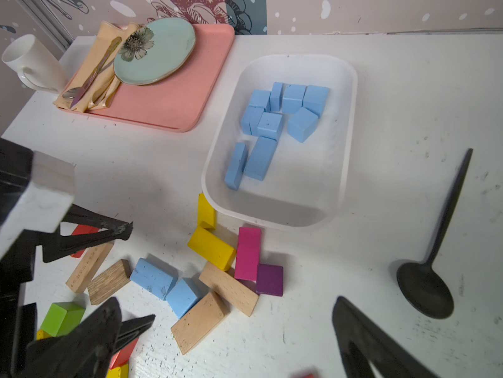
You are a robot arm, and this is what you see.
Trimming the picture strip by strip from its top, does the blue cube near (x=305, y=120) survive longer than the light blue block near (x=147, y=276)?
No.

If the light blue block near (x=147, y=276) were moved farther out on its current side of the gripper, which way would it go in the image, left or right?
Left.

Could a small rightward step, from the camera's view, help line the gripper up with the blue cube near (x=305, y=120)?
Yes.

If I tell you to grab whichever is farther left in the image, which do you take, the light blue block near (x=147, y=276) or the blue cube near (x=305, y=120)?
The light blue block.

